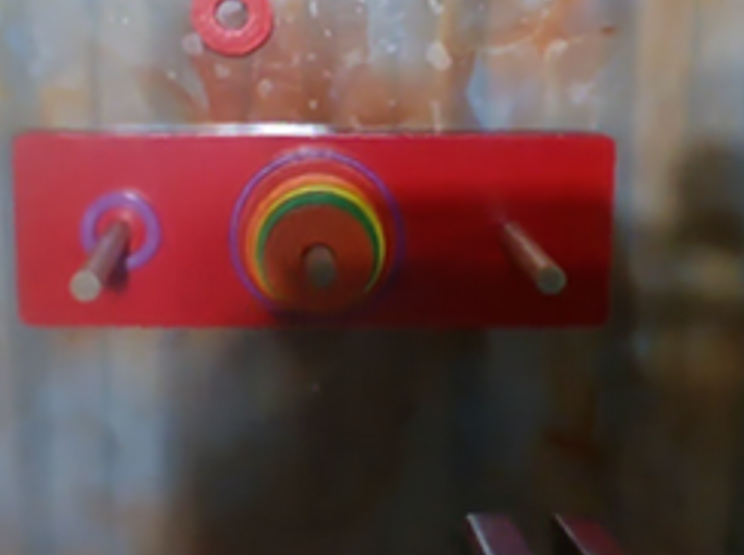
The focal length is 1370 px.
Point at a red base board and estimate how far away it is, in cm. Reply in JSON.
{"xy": [472, 180], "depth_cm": 41.1}
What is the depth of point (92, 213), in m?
0.41
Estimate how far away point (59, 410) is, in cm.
43.1
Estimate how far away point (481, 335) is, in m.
0.43
